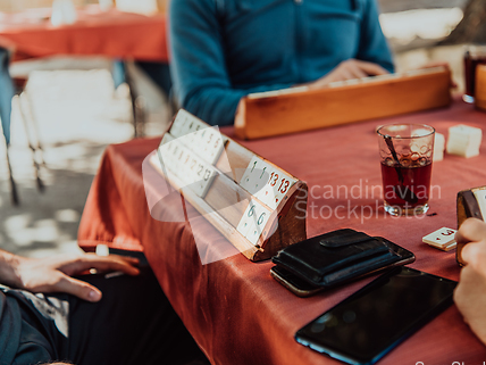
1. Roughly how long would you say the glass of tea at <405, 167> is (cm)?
9 centimetres
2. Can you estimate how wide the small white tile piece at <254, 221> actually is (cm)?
2 centimetres
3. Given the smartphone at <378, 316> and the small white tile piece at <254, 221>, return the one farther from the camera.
the small white tile piece
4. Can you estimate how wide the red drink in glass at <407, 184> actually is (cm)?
5 centimetres
